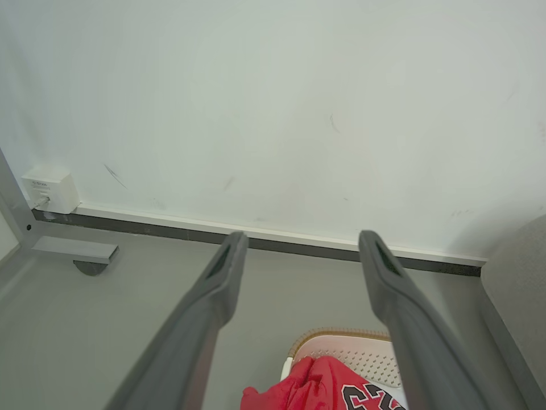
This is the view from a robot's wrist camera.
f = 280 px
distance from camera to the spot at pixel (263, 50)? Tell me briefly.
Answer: The distance between the lens and the spot at pixel (263, 50) is 51.3 cm.
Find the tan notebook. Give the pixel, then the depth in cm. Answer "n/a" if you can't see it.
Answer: n/a
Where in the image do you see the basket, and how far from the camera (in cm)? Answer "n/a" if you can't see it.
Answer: (353, 348), 44.5 cm
